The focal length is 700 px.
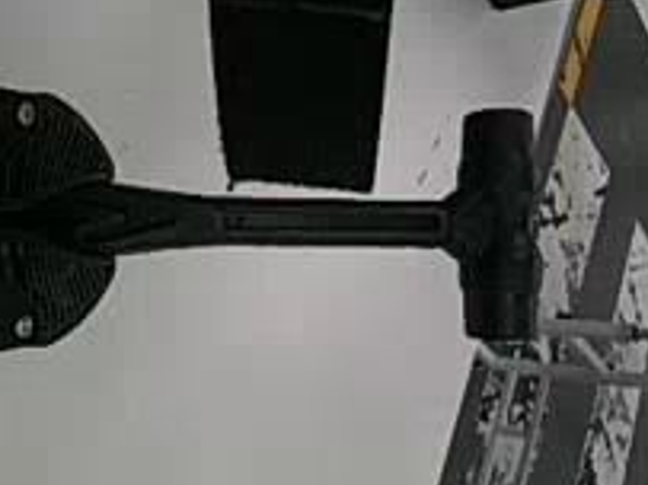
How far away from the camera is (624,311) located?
2.799 metres

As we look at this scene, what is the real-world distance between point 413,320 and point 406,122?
0.157 metres

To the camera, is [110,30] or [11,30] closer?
[11,30]

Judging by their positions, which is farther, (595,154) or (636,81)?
(636,81)

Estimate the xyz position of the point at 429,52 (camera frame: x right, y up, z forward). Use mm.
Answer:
(88, 159, 574)

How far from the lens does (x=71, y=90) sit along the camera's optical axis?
350 mm

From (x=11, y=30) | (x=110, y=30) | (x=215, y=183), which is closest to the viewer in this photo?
(x=11, y=30)

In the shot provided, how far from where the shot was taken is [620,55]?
286.1 centimetres

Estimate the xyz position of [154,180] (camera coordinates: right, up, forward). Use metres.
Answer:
(-0.094, 0.035, 0.385)

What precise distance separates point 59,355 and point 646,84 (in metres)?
3.255

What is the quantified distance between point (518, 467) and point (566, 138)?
1.141 m

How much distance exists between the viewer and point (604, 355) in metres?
2.664

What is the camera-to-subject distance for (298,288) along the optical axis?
0.463 meters

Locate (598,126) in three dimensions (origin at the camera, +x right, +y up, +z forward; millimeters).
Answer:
(1067, 455, 2670)

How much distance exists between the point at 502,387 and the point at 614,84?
1456 millimetres

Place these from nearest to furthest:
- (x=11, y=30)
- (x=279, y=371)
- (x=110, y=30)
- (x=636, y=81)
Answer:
(x=11, y=30), (x=110, y=30), (x=279, y=371), (x=636, y=81)

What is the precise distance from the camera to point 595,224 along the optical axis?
2.629m

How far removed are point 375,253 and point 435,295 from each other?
0.274ft

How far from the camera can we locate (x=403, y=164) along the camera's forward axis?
54.7cm

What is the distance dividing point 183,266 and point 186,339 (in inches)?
1.66

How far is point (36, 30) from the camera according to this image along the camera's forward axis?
336mm

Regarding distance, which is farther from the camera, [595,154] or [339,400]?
[595,154]

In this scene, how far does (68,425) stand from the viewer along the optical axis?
1.144 feet
